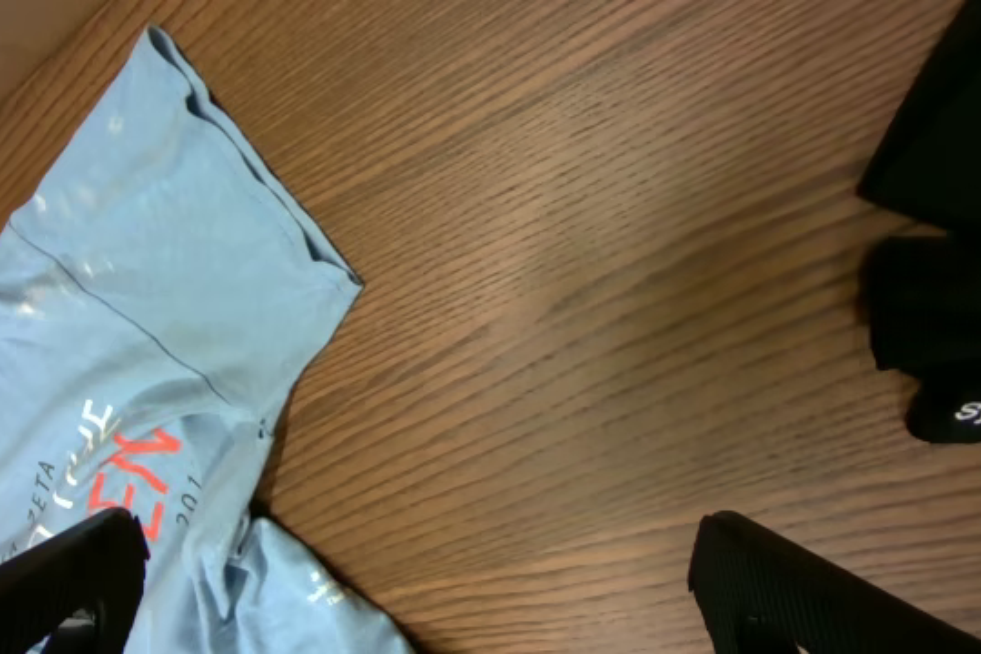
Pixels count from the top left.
Q1. what sideways move puts the gripper in line with the T-shirt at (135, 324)?
(a) right by 18 centimeters
(b) left by 18 centimeters
A1. b

Q2. how far ahead along the gripper direction is the T-shirt
(a) 26 centimeters
(b) 43 centimeters
A2. a

